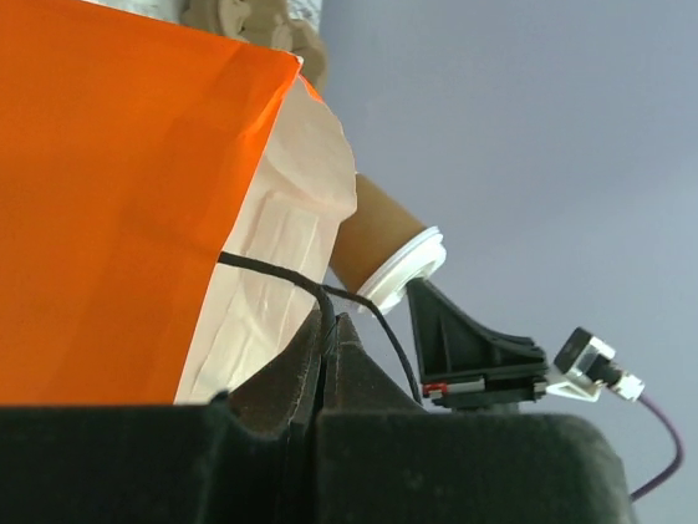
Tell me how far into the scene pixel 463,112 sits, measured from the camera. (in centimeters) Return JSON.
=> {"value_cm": 72.1}
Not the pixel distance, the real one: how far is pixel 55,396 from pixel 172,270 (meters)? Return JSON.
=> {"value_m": 0.057}
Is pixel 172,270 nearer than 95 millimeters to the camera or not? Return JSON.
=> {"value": false}
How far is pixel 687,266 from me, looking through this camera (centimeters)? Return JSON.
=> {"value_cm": 60.6}
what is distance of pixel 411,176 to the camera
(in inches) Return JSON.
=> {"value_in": 30.2}
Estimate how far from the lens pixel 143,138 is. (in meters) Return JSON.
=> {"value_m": 0.187}
